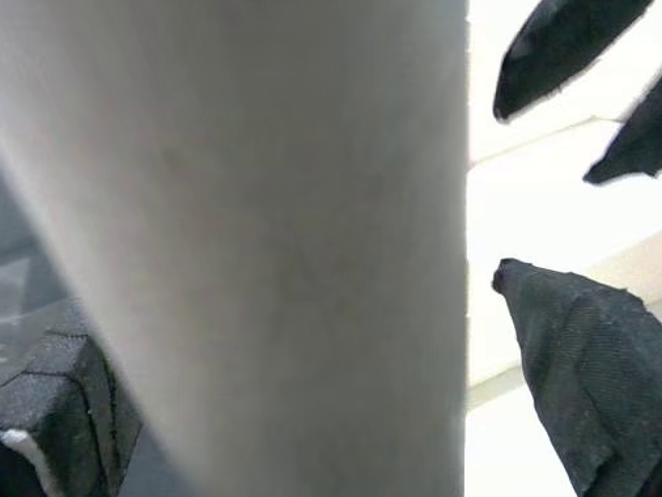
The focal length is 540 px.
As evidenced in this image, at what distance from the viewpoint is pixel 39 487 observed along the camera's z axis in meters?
0.060

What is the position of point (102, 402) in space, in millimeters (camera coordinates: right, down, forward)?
(-30, 20, 69)

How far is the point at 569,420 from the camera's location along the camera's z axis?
0.079 m

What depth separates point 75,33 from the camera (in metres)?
0.047

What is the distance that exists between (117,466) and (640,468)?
6.8cm

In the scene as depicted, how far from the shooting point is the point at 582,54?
0.154 metres

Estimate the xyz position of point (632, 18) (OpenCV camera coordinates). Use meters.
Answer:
(0.085, -0.065, 0.152)

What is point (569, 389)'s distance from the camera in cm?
7.9

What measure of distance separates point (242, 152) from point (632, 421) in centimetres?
5.7

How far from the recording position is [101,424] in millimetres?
69

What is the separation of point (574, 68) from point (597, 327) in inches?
4.34

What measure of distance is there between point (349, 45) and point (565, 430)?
0.209 feet

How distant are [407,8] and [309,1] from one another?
12 millimetres

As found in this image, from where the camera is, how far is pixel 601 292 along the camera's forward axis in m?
0.078

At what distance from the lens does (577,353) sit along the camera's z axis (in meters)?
0.077

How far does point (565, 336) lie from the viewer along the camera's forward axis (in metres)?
0.080

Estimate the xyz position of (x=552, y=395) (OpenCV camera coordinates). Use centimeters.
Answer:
(3.4, 2.3, 8.4)
